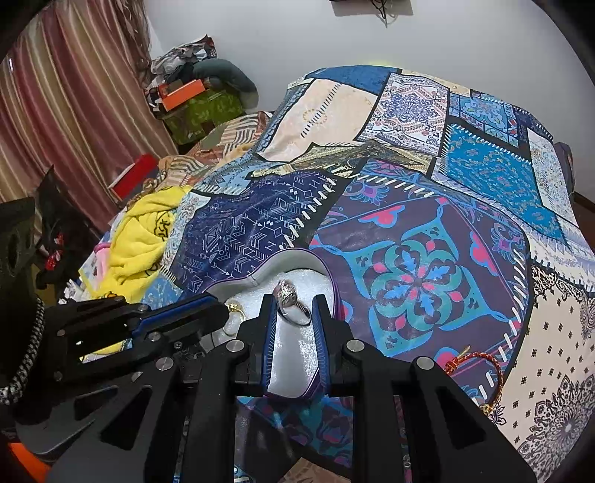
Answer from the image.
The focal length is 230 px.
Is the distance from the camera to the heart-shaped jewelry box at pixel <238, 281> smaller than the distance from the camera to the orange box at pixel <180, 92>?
yes
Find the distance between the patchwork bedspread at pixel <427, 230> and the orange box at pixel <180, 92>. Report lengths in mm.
1494 millimetres
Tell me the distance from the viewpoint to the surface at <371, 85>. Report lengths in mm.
440 millimetres
